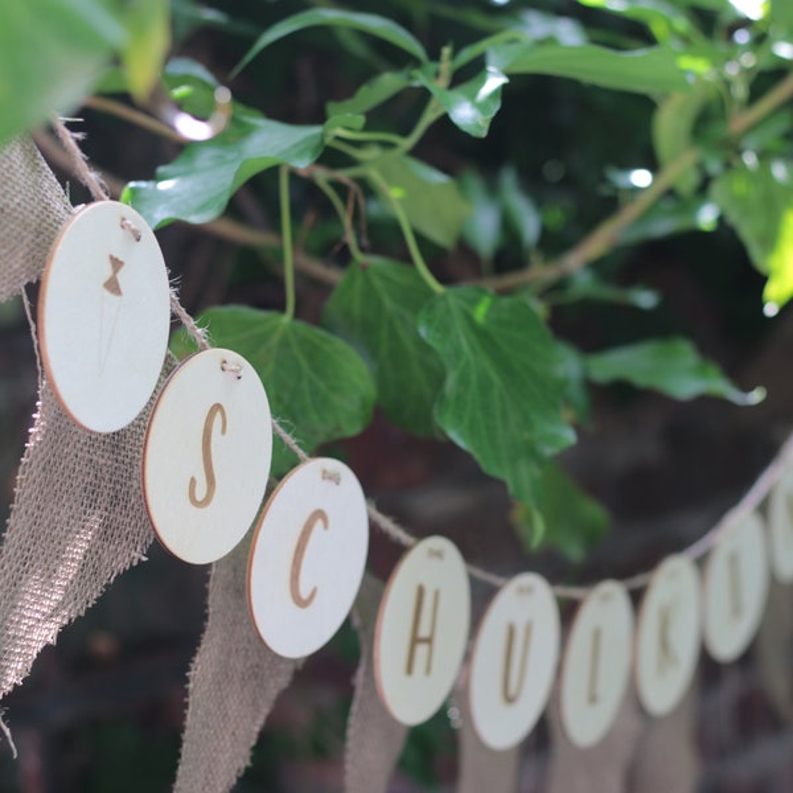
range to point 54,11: 472 mm
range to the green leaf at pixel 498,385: 775 mm
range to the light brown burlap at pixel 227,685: 727 mm
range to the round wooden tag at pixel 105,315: 609 mm
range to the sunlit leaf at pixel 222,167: 708 mm
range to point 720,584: 964 mm
